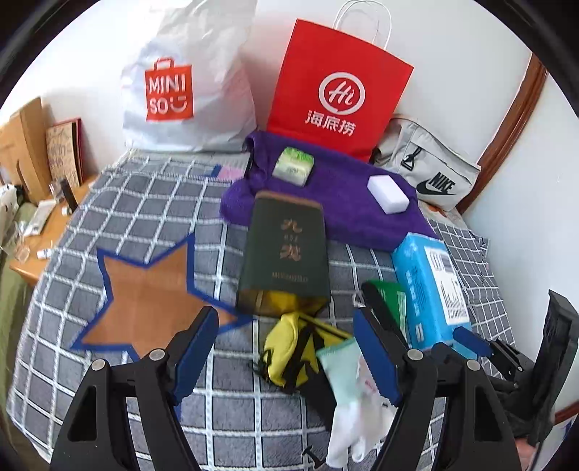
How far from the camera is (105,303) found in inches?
6.75

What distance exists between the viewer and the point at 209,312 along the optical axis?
9.8 centimetres

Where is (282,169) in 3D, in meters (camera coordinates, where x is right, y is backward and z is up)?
(-0.006, -0.339, 0.131)

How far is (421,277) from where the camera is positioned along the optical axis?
0.809 ft

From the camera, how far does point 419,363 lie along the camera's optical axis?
0.207 ft

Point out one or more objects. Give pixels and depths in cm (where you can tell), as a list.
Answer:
- white sponge [388, 192]: 37.5 cm
- white Miniso bag [185, 83]: 21.7 cm
- wooden desk [43, 236]
- red paper bag [337, 91]: 31.0 cm
- grey Nike bag [427, 170]: 41.5 cm
- dark green pouch [286, 254]: 19.5 cm

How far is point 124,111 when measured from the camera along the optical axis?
9.72 inches

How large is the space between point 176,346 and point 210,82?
0.312 m

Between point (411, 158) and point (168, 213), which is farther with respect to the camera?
point (411, 158)

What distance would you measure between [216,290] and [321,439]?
187mm

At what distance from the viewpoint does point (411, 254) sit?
0.892ft

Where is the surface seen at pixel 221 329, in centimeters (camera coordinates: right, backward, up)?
(-6.2, -20.0, -7.5)

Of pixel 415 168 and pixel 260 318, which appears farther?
pixel 415 168

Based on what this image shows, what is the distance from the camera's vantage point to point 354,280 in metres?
0.277

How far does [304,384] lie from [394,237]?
0.235 meters

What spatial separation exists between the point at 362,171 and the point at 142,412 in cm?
47.9

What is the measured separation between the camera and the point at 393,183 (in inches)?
15.44

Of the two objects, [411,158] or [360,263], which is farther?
[411,158]
